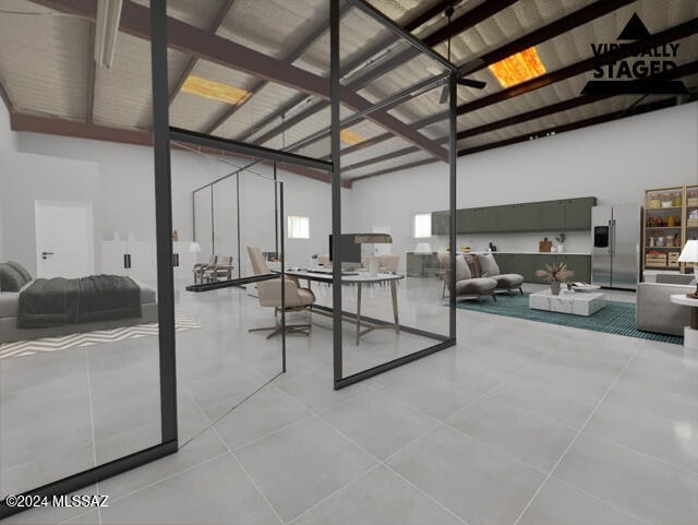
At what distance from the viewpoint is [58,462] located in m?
1.63

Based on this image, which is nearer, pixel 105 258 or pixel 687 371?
pixel 105 258

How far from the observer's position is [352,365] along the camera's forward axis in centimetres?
293

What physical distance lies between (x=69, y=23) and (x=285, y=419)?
3.40 metres

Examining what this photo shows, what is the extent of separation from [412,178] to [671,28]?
700cm

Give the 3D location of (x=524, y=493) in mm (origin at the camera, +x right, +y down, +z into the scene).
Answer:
(755, 998, 1407)

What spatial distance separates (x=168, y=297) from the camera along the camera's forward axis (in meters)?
1.71

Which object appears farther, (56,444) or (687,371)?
(687,371)

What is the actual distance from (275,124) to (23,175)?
200cm

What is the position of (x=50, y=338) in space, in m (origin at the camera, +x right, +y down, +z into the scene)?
(-3.29, 0.84, 3.60)

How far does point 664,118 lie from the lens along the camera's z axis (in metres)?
6.77

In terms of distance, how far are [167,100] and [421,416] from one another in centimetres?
228

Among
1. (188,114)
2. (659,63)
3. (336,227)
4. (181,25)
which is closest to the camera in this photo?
(188,114)

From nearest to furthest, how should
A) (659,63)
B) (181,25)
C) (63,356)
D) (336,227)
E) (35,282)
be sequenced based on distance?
(35,282) < (336,227) < (63,356) < (181,25) < (659,63)

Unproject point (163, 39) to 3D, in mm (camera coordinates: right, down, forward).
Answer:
(-937, -1121, 1643)

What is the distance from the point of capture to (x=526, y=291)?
286 inches

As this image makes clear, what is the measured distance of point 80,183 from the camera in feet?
5.23

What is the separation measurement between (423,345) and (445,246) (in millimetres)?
1136

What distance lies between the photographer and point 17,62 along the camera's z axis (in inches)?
75.1

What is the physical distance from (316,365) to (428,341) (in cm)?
135

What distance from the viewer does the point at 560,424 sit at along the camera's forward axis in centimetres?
195

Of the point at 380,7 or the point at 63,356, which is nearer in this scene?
the point at 63,356

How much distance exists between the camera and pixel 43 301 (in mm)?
2078
